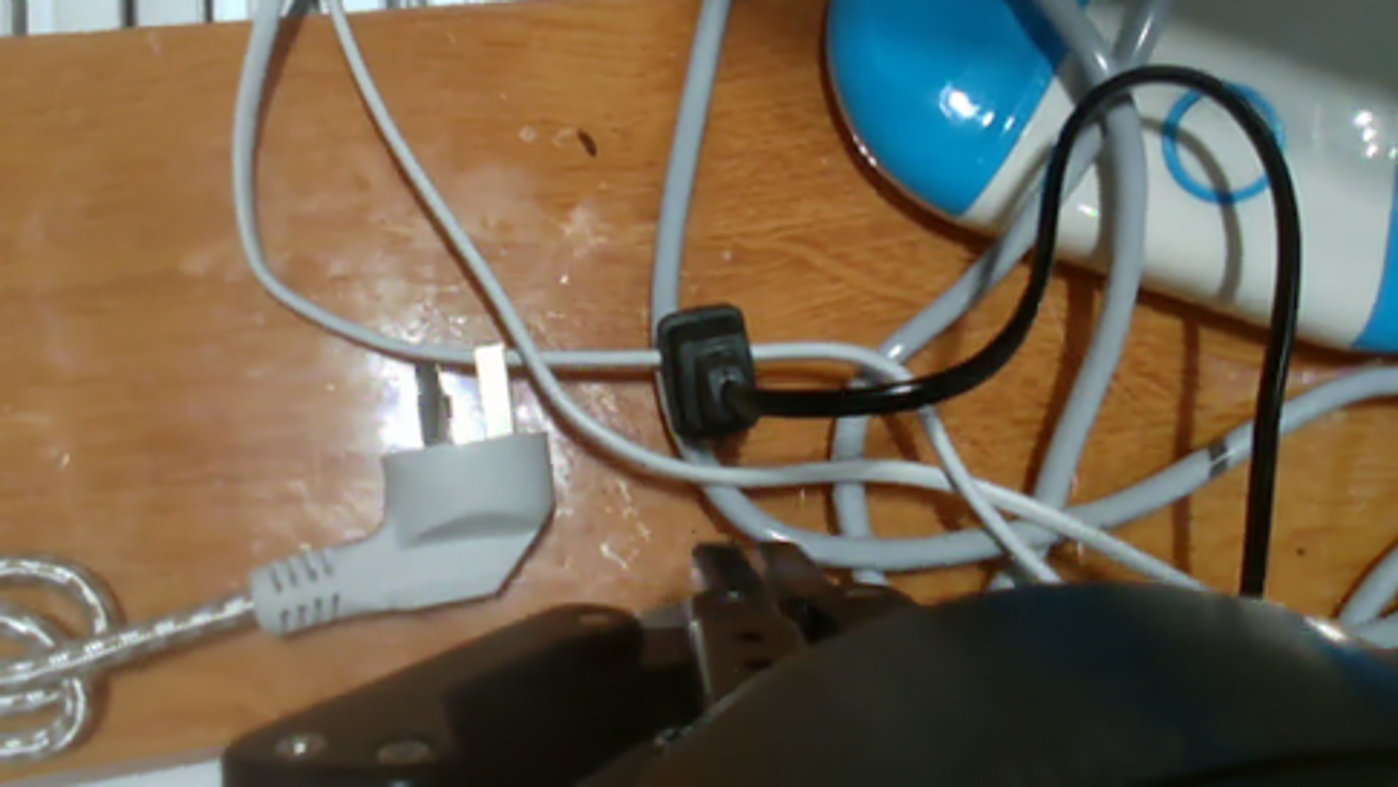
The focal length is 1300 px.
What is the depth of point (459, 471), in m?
0.265
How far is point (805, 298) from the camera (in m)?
0.308
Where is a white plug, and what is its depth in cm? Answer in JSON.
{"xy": [439, 557], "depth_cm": 26.9}
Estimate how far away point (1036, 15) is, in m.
0.290
